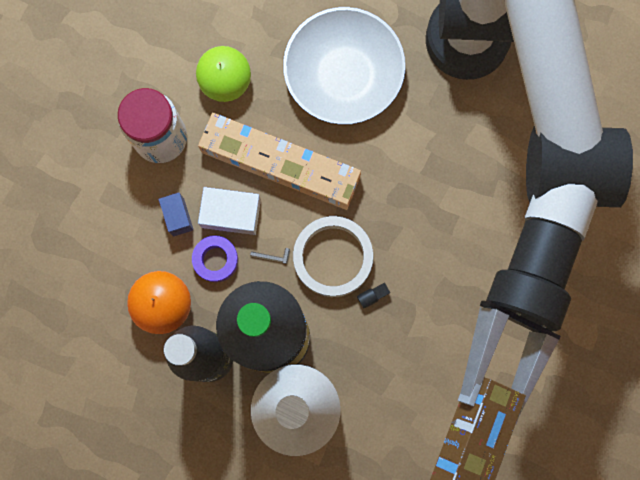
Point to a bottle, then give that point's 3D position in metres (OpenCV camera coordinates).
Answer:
(262, 327), at (-0.052, 0.080, 0.869)

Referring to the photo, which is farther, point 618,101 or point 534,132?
point 618,101

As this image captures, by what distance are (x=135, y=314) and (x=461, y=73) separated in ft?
1.643

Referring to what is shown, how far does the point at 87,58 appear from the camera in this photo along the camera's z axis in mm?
1238

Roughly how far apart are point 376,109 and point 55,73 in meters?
0.419

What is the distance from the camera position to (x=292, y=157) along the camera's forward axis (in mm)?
1174

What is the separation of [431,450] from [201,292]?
34.2 cm

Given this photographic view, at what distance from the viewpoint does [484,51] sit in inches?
47.02

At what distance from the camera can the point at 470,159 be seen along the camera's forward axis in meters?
1.209

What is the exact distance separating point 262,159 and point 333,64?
0.163m

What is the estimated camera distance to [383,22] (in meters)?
1.202

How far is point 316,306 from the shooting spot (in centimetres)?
118.3

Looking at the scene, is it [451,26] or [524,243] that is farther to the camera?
[451,26]

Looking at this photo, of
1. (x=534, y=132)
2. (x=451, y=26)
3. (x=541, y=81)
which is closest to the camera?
(x=541, y=81)

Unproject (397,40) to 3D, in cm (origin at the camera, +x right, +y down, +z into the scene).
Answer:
(9.7, -25.1, 119.8)

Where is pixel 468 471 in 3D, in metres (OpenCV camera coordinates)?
(0.141, 0.220, 0.906)

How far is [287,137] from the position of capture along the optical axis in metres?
1.217

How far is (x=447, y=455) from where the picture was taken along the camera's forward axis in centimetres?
92.3
